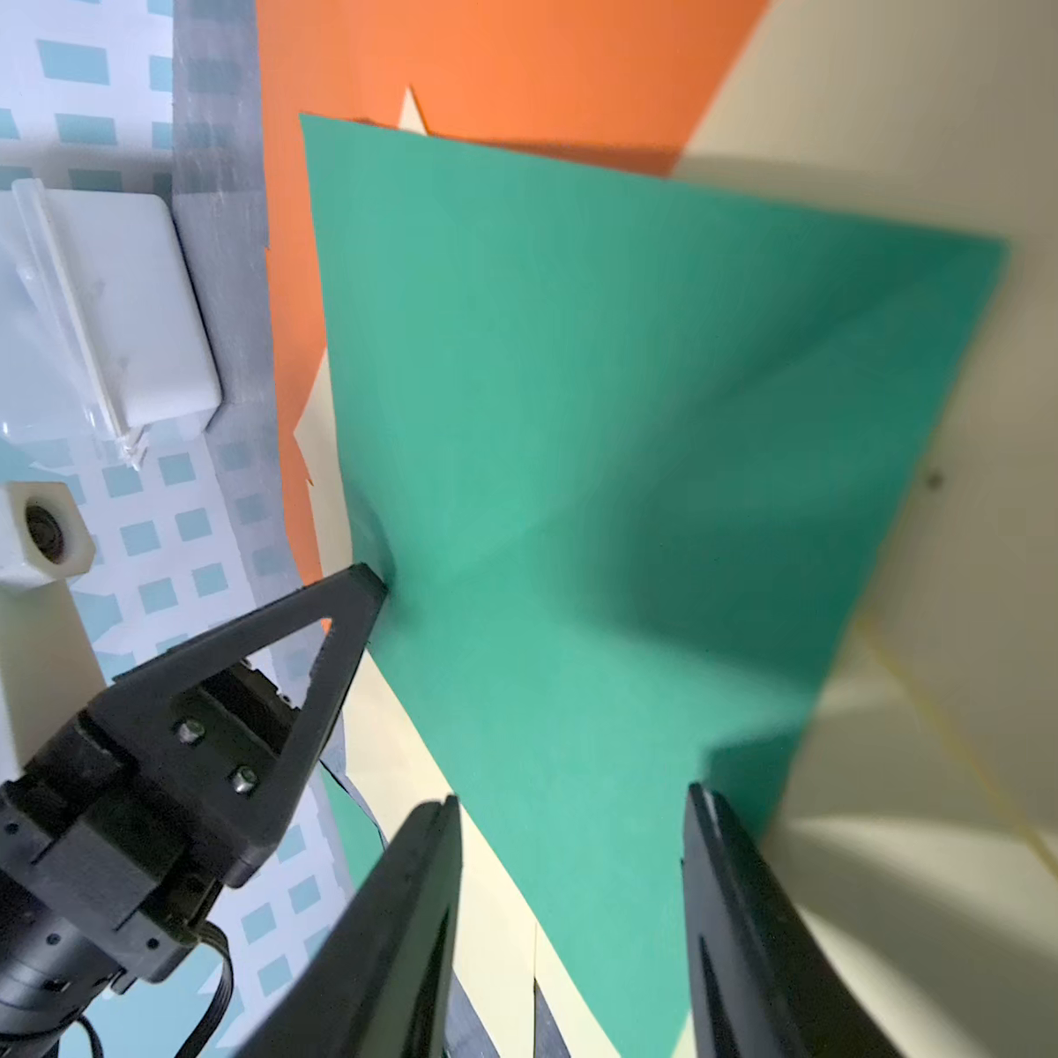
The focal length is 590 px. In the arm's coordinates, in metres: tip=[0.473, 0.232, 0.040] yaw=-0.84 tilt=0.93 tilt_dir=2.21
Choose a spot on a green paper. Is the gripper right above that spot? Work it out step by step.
Green paper: pixel (642, 372)
Spot straight below the gripper: (671, 777)
Gap right in the image ≈ -0.008 m
Gap up in the image ≈ 0.068 m
Image right, in the arm's axes = (cos(yaw), sin(yaw)) = (cos(-0.84), sin(-0.84)) = (0.667, -0.745)
Image up, in the arm's axes = (-sin(yaw), cos(yaw)) = (0.745, 0.667)
Move = gap right × image right + gap up × image up = -0.008 × (0.667, -0.745) + 0.068 × (0.745, 0.667) = (0.045, 0.051) m
New position = tip + move = (0.473, 0.232) + (0.045, 0.051) = (0.518, 0.283) m
Length of the move = √(0.045² + 0.051²) = 0.068 m
Lined up (within 0.02 m)? 0.068 ≥ 0.02, so no
